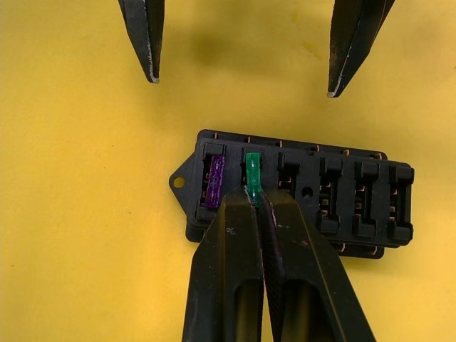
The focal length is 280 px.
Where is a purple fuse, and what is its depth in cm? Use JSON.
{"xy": [214, 182], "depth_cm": 10.9}
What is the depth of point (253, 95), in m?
0.144
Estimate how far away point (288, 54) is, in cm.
15.0
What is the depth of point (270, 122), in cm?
14.3
